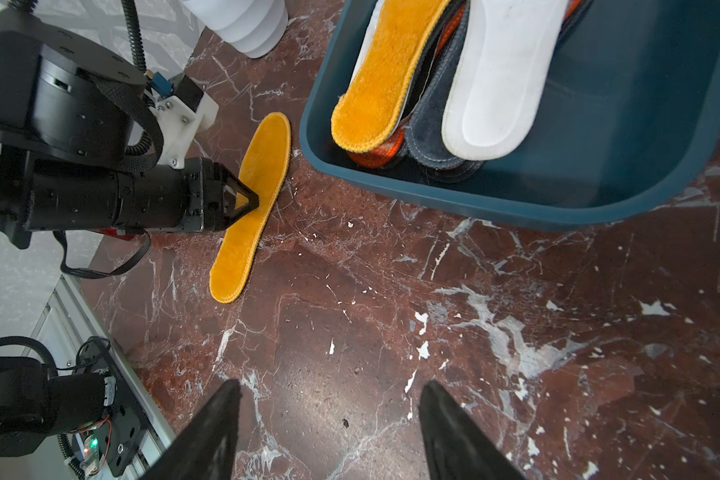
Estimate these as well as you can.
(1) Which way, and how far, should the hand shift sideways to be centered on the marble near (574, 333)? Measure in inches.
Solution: right by 6.4
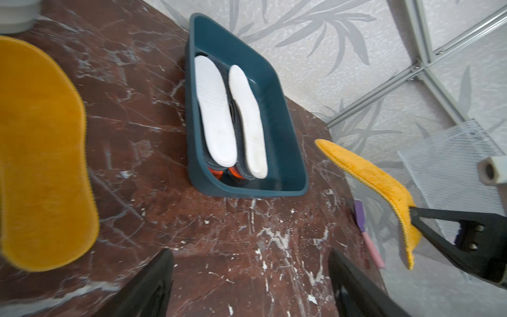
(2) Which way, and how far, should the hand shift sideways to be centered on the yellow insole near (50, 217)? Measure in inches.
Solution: left by 7.4
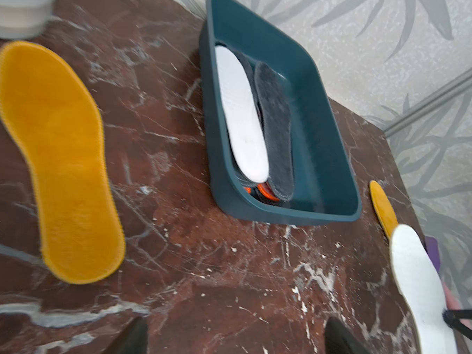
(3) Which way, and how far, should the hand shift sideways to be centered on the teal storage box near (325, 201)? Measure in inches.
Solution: right by 5.9
